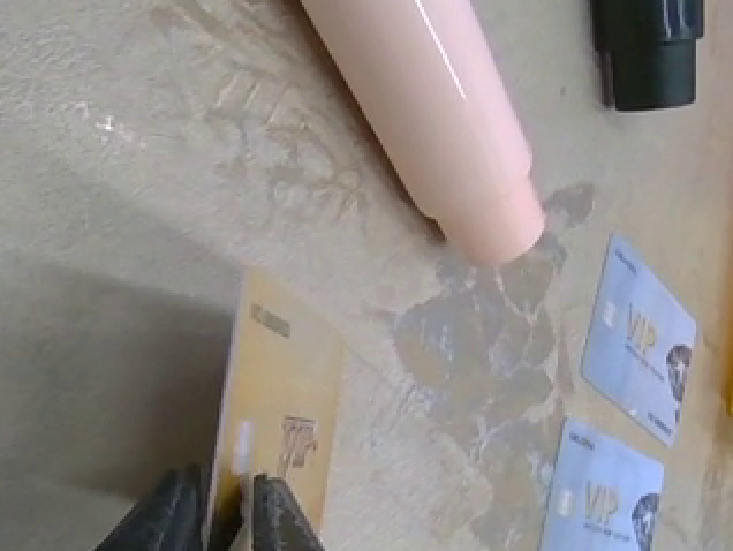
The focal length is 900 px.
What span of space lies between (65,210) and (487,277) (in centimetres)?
13.8

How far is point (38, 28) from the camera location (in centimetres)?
15.5

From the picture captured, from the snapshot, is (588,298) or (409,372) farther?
(588,298)

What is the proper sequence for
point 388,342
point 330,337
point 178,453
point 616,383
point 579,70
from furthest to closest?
1. point 616,383
2. point 579,70
3. point 388,342
4. point 330,337
5. point 178,453

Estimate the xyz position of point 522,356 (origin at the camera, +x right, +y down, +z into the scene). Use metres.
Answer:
(0.047, 0.025, 0.279)

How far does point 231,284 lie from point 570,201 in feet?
0.49

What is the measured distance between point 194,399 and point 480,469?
11.0cm

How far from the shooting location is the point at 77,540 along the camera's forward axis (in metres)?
0.16

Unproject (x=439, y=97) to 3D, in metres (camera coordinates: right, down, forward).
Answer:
(0.015, -0.038, 0.203)

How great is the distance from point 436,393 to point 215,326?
8.1 cm

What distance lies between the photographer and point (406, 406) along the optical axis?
9.26 inches

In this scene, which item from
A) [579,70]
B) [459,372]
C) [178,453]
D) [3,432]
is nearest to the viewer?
[3,432]

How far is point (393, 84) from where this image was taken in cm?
20.1

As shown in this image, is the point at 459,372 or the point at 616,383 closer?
the point at 459,372

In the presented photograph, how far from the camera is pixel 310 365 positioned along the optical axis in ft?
0.61

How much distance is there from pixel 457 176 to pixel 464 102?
0.059 ft

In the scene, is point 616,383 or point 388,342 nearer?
point 388,342

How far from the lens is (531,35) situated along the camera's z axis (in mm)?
284

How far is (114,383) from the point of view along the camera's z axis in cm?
16.5

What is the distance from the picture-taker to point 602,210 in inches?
12.57

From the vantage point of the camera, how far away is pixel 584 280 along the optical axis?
12.17 inches

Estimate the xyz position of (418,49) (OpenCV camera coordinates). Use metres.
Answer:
(0.010, -0.047, 0.196)

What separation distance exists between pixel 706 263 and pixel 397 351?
0.687ft
